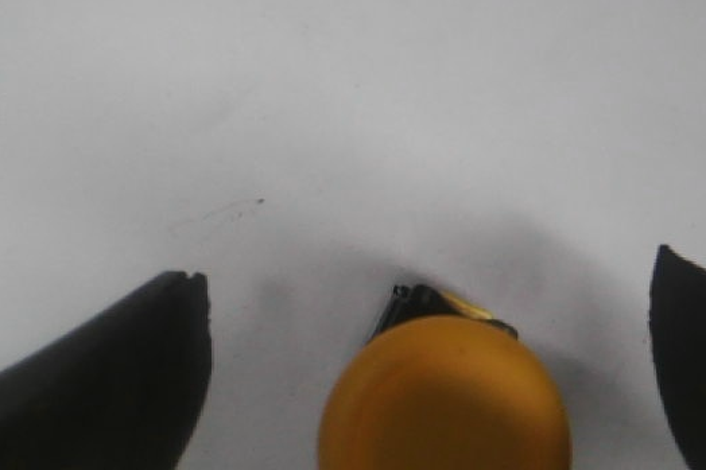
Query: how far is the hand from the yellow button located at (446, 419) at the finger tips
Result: 1.8 centimetres
